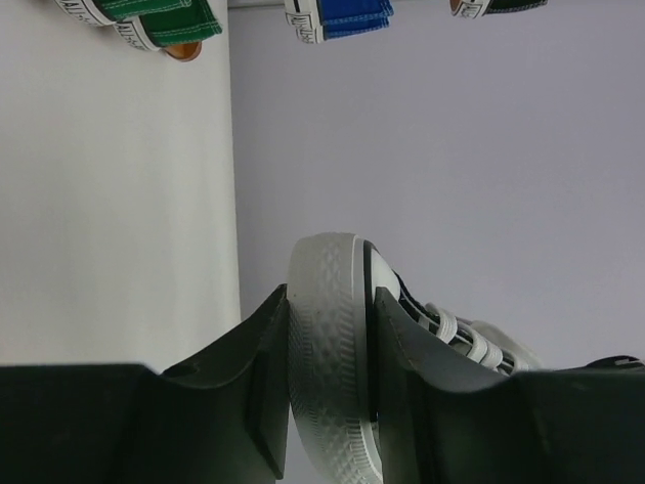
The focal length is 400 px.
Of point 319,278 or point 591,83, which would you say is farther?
point 591,83

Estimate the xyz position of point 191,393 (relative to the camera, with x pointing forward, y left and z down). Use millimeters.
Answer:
(45, 15, 17)

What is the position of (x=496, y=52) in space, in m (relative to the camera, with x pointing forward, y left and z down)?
(0.691, -0.305, -0.332)

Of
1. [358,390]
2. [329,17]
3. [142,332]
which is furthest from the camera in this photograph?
[142,332]

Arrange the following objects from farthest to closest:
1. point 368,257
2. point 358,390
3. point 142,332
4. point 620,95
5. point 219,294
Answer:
point 620,95
point 219,294
point 142,332
point 368,257
point 358,390

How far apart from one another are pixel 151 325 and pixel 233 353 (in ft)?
1.159

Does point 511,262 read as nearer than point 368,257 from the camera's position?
No

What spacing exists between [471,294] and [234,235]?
0.433 meters

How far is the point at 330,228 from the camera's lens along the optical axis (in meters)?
0.734

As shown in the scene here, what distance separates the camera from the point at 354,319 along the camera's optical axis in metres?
0.120

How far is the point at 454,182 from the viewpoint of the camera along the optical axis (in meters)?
0.711

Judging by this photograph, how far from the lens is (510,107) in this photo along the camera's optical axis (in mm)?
695

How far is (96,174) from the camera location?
31.8cm

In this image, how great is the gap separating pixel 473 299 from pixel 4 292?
67.4 cm

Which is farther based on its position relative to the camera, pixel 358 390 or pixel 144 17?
pixel 144 17

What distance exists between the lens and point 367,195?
0.726 m

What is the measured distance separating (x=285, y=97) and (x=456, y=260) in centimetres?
42.7

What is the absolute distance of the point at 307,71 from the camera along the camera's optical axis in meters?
0.719

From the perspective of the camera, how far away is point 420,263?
725 mm

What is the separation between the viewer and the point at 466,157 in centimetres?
70.7

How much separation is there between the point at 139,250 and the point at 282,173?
1.283 ft

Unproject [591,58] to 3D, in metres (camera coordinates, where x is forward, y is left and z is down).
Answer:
(0.678, -0.466, -0.318)

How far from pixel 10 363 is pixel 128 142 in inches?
8.12
